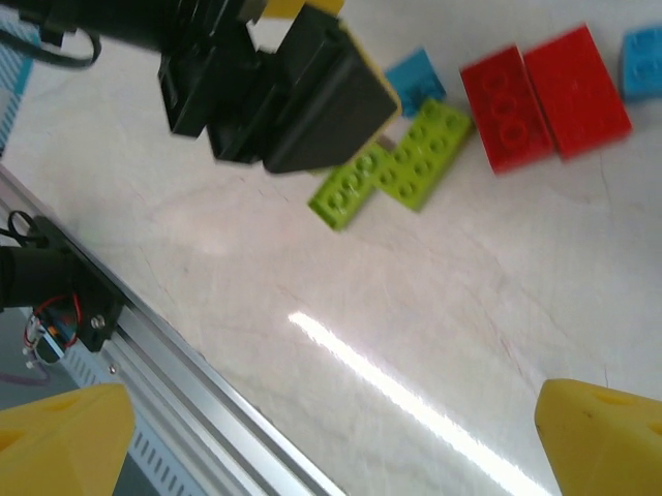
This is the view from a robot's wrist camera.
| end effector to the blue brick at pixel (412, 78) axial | 19.4 centimeters. |
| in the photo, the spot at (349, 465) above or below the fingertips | Below. |
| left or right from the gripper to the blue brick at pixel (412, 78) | Right. |
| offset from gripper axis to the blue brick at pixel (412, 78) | Right: 4.9 centimeters; up: 5.8 centimeters. |
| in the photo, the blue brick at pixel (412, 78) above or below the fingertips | Above. |
